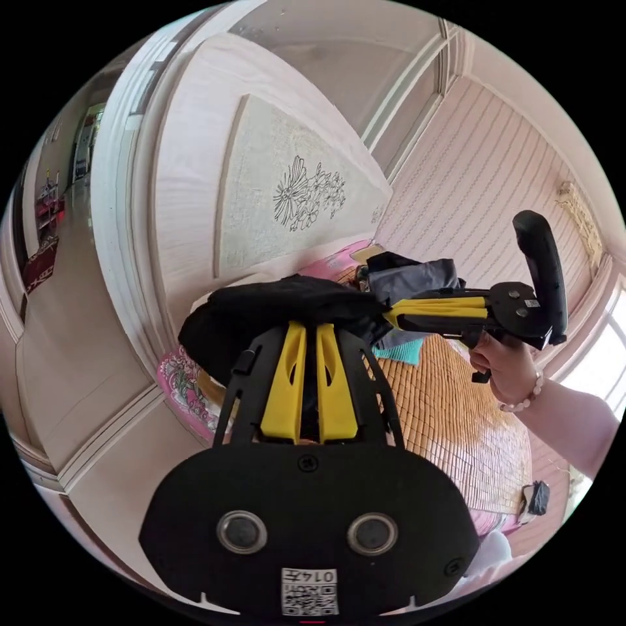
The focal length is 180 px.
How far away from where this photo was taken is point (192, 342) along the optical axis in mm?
252

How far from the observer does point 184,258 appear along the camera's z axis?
0.27 meters

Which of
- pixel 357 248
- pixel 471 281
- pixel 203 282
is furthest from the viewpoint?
pixel 471 281

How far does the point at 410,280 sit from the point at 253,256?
45.9 cm

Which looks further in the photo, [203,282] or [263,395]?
[203,282]

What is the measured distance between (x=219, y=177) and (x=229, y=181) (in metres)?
0.02

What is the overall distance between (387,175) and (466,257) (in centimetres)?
121.7

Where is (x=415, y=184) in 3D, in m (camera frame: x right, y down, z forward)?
(1.052, -1.408, 1.423)

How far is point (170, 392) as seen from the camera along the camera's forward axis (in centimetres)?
33.8

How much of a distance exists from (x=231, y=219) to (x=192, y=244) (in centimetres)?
9.1

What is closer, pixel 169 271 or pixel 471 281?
pixel 169 271

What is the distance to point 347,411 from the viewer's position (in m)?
0.07

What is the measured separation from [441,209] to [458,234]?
1.034 ft

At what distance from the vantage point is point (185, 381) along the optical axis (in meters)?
0.33

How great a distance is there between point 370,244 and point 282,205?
1465 millimetres

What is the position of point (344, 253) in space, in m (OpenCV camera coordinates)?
(0.188, -0.413, 1.089)

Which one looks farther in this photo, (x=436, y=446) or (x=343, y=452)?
(x=436, y=446)

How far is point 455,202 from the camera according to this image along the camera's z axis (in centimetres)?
131.6

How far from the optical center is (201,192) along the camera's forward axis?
0.729 feet

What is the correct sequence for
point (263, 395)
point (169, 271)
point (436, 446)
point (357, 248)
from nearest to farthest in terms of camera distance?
1. point (263, 395)
2. point (169, 271)
3. point (436, 446)
4. point (357, 248)

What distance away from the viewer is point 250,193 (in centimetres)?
30.4

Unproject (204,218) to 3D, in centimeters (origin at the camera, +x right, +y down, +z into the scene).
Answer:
(-19.5, -18.0, 26.1)

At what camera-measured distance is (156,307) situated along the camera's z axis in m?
0.35
